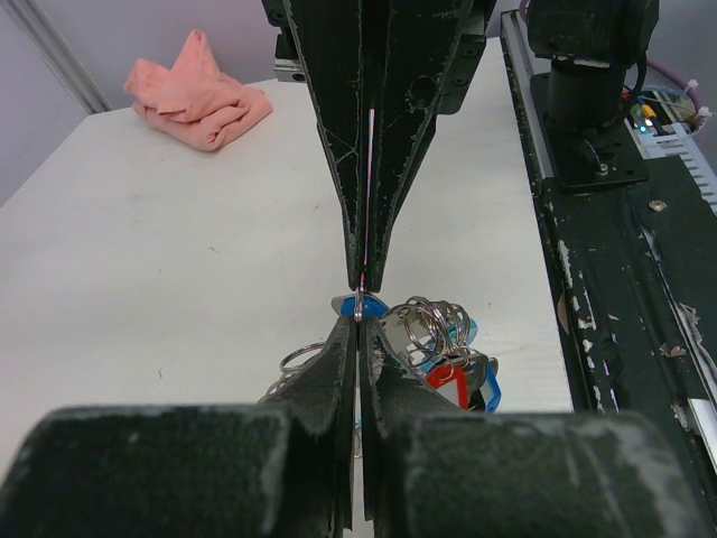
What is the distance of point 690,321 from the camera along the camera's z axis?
27.4 cm

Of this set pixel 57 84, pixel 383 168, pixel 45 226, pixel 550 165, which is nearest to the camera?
pixel 383 168

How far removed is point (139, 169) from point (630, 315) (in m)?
0.591

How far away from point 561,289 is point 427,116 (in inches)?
9.23

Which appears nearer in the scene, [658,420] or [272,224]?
[658,420]

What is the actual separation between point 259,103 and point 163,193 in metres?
0.177

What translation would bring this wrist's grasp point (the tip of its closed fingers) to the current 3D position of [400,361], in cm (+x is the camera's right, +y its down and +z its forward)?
(1.1, 0.3, -4.7)

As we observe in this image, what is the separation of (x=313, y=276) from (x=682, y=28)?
50.3 centimetres

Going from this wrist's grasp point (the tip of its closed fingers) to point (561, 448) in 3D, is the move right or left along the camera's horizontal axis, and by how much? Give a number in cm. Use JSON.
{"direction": "right", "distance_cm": 1.7}

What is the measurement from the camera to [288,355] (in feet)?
1.100

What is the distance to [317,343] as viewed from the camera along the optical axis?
1.101ft

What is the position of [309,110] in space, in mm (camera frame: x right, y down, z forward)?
(-74, -211, 582)

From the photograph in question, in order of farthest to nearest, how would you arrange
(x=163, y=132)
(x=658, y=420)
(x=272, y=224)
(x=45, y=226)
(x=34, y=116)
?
(x=34, y=116)
(x=163, y=132)
(x=45, y=226)
(x=272, y=224)
(x=658, y=420)

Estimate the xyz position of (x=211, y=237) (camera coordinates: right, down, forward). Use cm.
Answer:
(-16.0, -3.2, 45.4)

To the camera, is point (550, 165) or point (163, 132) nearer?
point (550, 165)

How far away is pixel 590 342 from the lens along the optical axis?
28.4cm

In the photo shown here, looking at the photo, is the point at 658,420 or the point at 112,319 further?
the point at 112,319

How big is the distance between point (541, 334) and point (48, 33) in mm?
871

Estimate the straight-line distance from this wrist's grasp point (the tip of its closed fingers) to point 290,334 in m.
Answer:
0.210

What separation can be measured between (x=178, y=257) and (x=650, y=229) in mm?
423

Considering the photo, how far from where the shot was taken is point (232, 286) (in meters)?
0.400

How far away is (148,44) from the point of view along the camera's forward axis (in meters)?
0.711

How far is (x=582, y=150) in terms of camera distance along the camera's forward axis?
15.38 inches

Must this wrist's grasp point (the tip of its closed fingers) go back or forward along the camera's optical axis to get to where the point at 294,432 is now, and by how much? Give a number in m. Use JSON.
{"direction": "back", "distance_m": 0.113}

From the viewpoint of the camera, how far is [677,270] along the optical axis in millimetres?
299

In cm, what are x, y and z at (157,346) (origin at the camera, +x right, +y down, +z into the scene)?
(-17.9, 6.8, 37.3)

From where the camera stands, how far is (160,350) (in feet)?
1.212
